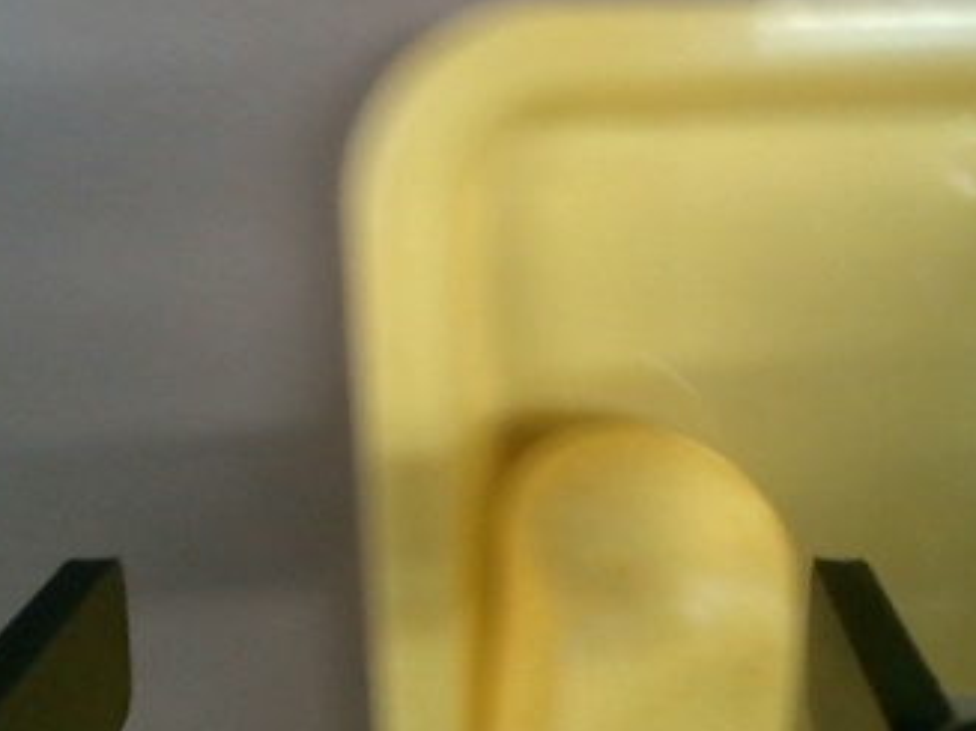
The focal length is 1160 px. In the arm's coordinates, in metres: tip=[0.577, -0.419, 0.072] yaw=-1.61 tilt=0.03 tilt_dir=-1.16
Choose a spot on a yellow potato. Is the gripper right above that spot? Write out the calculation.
Yellow potato: pixel (631, 666)
Spot straight below the gripper: (483, 478)
Error right in the picture ≈ 0.027 m
Error up in the picture ≈ -0.030 m
Picture right, in the arm's axes = (cos(yaw), sin(yaw)) = (cos(-1.61), sin(-1.61)) = (-0.039, -0.999)
Picture up, in the arm's axes = (-sin(yaw), cos(yaw)) = (0.999, -0.039)
Move = error right × picture right + error up × picture up = 0.027 × (-0.039, -0.999) + (-0.030) × (0.999, -0.039) = (-0.031, -0.026) m
Target = tip + move = (0.577, -0.419) + (-0.031, -0.026) = (0.546, -0.445) m
Distance to move = √((-0.031)² + (-0.026)²) = 0.040 m
Lined up (within 0.02 m)? 0.040 ≥ 0.02, so no
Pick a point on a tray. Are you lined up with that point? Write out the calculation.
Tray: pixel (392, 171)
Spot straight below the gripper: (483, 478)
Error right in the picture ≈ -0.014 m
Error up in the picture ≈ 0.063 m
Picture right, in the arm's axes = (cos(yaw), sin(yaw)) = (cos(-1.61), sin(-1.61)) = (-0.039, -0.999)
Picture up, in the arm's axes = (-sin(yaw), cos(yaw)) = (0.999, -0.039)
Move = error right × picture right + error up × picture up = -0.014 × (-0.039, -0.999) + 0.063 × (0.999, -0.039) = (0.063, 0.012) m
Target = tip + move = (0.577, -0.419) + (0.063, 0.012) = (0.640, -0.407) m
Distance to move = √(0.063² + 0.012²) = 0.064 m
Lined up (within 0.02 m)? 0.064 ≥ 0.02, so no
